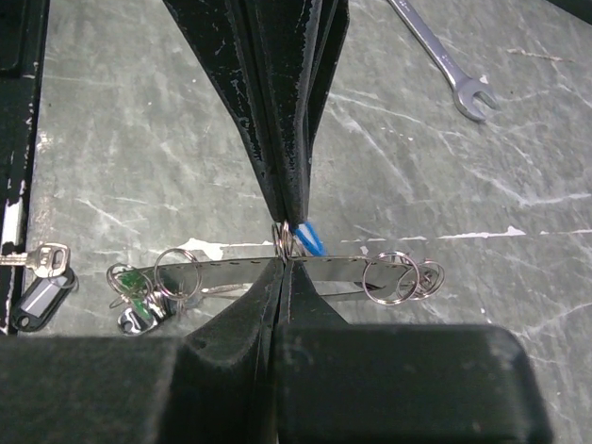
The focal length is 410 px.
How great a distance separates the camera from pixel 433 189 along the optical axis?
0.388 m

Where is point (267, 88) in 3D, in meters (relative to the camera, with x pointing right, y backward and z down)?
(-0.007, -0.106, -0.035)

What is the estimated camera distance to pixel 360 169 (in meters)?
0.374

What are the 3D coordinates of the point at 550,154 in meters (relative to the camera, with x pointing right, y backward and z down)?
(0.281, -0.444, -0.075)

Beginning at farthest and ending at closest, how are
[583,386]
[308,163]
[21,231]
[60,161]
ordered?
[583,386], [60,161], [21,231], [308,163]

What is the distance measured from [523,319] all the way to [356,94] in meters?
0.263

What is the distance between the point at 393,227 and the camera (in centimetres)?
36.4

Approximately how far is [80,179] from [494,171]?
1.253ft

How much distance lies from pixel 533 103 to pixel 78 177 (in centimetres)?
47.3

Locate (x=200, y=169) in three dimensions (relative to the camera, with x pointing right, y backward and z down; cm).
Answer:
(-7.8, -33.5, -4.3)

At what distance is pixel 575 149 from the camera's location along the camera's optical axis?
456 millimetres

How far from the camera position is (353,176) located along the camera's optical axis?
1.213ft

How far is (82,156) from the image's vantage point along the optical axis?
315 mm

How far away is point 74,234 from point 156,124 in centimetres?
10.8

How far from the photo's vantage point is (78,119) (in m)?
0.323

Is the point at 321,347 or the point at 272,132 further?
the point at 272,132

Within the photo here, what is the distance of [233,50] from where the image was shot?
0.100 meters

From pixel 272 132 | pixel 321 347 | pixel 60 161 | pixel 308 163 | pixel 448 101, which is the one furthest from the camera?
pixel 448 101

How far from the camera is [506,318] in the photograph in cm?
36.5

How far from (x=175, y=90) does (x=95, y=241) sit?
5.70 inches

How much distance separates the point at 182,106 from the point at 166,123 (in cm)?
2.1

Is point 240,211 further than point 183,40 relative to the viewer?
No

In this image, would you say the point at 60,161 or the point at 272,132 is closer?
the point at 272,132
